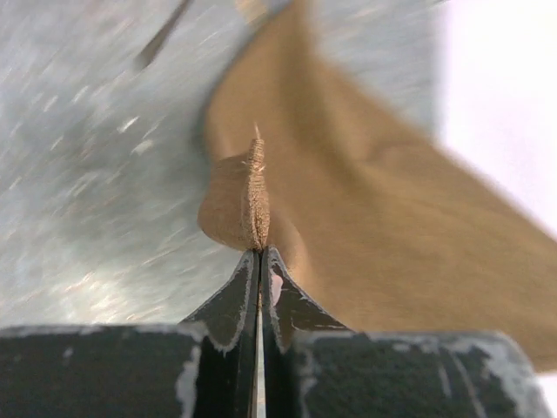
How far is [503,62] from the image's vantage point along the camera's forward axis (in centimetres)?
69.9

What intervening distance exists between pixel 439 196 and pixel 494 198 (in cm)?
5.3

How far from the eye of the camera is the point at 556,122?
0.638 m

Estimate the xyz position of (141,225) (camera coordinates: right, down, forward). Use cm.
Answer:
(-13.0, 1.5, 35.2)

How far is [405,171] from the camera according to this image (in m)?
0.399

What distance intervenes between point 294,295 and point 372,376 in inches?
2.55

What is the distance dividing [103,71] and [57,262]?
17.1 centimetres

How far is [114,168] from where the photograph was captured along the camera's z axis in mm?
336

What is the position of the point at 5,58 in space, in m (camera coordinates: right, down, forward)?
(-0.212, -0.117, 0.282)

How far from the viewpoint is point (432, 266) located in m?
0.360

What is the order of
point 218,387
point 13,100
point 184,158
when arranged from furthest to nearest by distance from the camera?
point 184,158, point 13,100, point 218,387

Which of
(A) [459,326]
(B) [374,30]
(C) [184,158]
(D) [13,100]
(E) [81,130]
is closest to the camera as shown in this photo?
(D) [13,100]

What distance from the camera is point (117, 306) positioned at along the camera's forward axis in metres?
0.338

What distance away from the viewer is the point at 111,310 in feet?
1.096

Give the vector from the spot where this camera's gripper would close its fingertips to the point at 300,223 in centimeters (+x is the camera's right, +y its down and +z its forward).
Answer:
(3.0, -0.4, 23.8)

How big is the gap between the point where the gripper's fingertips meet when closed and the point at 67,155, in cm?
24.5

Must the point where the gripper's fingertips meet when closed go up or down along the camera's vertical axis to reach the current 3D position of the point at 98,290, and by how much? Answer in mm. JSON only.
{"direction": "down", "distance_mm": 53}

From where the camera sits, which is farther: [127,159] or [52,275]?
[127,159]

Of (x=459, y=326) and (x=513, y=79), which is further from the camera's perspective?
(x=513, y=79)

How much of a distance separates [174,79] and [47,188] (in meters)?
0.159

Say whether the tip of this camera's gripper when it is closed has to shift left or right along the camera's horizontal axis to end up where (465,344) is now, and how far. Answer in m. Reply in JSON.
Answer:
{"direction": "right", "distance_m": 0.024}

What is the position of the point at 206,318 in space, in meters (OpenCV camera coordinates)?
(-0.016, 0.024, 0.082)

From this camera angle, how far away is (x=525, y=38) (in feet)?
2.215

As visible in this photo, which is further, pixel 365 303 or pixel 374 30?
pixel 374 30

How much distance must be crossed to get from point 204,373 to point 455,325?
0.357 m

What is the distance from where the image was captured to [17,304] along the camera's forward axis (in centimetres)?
28.7

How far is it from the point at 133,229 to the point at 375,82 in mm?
437
